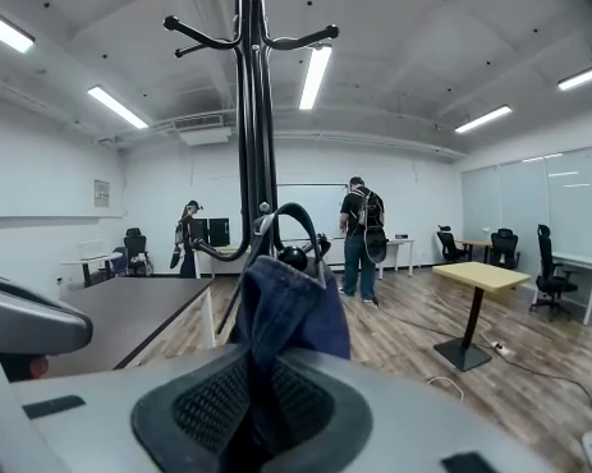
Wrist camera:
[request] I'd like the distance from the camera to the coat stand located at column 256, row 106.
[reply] Roughly 0.23 m
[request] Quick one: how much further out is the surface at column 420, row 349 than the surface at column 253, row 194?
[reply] Roughly 1.25 m
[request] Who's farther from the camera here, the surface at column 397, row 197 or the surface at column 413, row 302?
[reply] The surface at column 397, row 197
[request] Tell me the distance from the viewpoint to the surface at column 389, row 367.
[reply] Roughly 1.29 m
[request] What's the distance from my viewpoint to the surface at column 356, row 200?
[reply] Roughly 2.63 m
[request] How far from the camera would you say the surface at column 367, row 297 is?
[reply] Roughly 2.62 m
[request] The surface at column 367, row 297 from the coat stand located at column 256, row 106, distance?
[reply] Roughly 2.80 m
